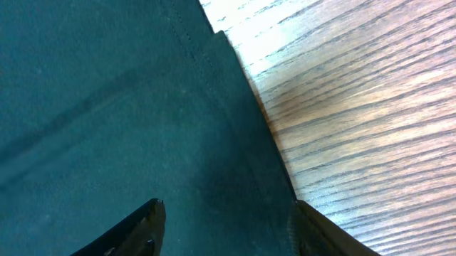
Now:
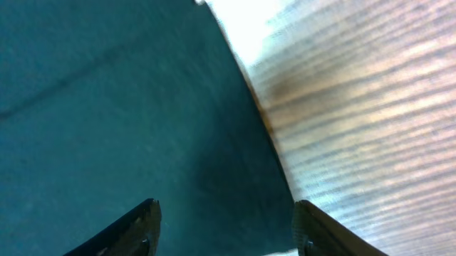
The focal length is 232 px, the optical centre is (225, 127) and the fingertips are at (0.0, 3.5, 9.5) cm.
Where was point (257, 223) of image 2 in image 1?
[267, 241]
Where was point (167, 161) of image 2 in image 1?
[182, 178]
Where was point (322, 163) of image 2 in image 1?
[332, 184]
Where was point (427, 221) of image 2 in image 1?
[437, 245]
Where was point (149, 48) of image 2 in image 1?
[169, 73]
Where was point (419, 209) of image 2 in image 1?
[429, 232]
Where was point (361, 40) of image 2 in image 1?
[370, 68]
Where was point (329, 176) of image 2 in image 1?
[339, 197]
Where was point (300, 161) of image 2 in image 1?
[310, 182]
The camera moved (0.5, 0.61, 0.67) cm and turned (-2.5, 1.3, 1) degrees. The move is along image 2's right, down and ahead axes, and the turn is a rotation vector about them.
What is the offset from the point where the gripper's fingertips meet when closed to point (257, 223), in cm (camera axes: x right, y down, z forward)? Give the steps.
In image 1: (267, 241)
Lens distortion: small
Corrected for the turn = (267, 241) rotated by (2.5, -1.3, -1) degrees = (263, 228)
Parallax in x = 263 - 257 = 6 px, too small to triangulate
Estimated depth ~ 15.1 cm
Right of the camera = (x - centre x) * depth / focal length = (257 - 225) * 15.1 / 232 = 2.1 cm
Down from the camera = (y - centre y) * depth / focal length = (223 - 127) * 15.1 / 232 = 6.2 cm
From the fingertips = (right, down, depth) - fingertips = (2.1, 6.2, 15.1) - (0.0, 3.5, 9.5) = (2.1, 2.7, 5.6) cm
Between the fingers? no
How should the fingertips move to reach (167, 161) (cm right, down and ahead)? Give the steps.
In image 1: (182, 178)
Lens distortion: small, but the parallax is too slight for a reliable depth
Estimated depth ~ 14.8 cm
Right of the camera = (x - centre x) * depth / focal length = (167 - 225) * 14.8 / 232 = -3.7 cm
Down from the camera = (y - centre y) * depth / focal length = (161 - 127) * 14.8 / 232 = 2.2 cm
From the fingertips = (right, down, depth) - fingertips = (-3.7, 2.2, 14.8) - (0.0, 3.5, 9.5) = (-3.7, -1.3, 5.3) cm
Between the fingers? no
